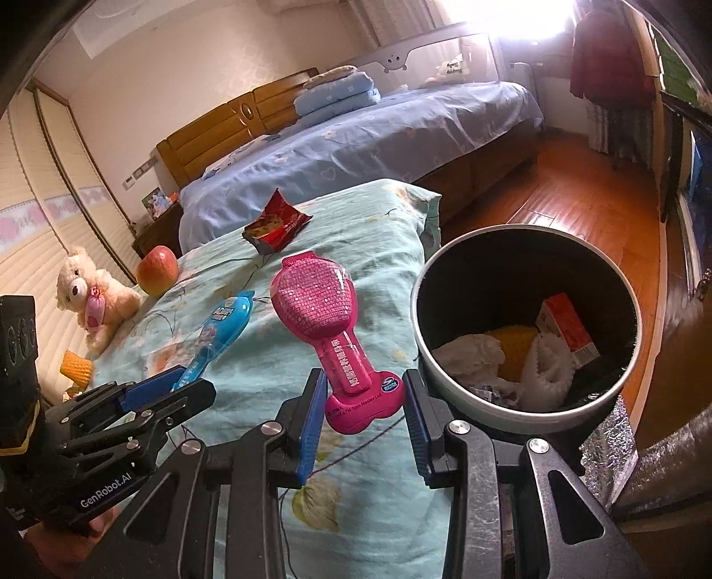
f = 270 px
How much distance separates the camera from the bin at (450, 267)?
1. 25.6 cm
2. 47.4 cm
1.
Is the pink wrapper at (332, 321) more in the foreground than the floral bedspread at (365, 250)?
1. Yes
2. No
1.
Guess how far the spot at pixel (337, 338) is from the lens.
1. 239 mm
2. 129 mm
2.
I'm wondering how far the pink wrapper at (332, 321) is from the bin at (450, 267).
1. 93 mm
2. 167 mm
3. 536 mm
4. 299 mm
2.
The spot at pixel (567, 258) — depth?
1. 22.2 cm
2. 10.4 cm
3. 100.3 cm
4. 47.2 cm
1.
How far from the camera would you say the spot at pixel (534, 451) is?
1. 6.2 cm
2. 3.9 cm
1.
